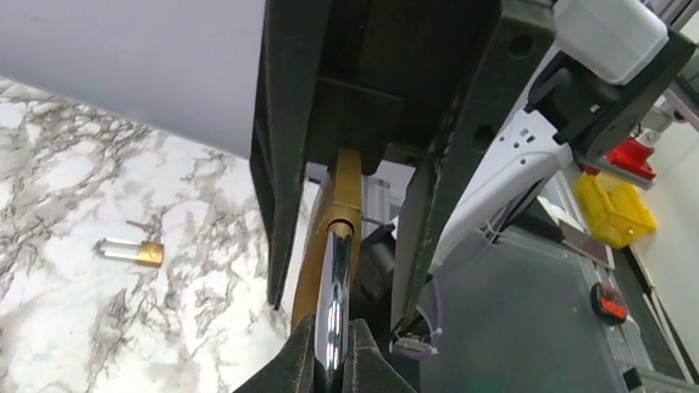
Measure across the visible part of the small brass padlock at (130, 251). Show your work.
Actual size ≈ 7.7 cm
Edges: (95, 246), (164, 256)
Size in the image = sqrt((164 - 95)^2 + (256 - 246)^2) = 70 px
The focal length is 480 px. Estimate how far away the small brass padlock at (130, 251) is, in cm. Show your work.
Depth = focal length * actual size / size in the image = 480 * 7.7 / 70 = 52.8 cm
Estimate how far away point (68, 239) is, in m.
0.546
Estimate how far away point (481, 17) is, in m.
0.160
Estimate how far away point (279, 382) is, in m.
0.093
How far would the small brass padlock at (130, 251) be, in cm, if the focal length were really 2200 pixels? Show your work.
Depth = focal length * actual size / size in the image = 2200 * 7.7 / 70 = 242.0 cm
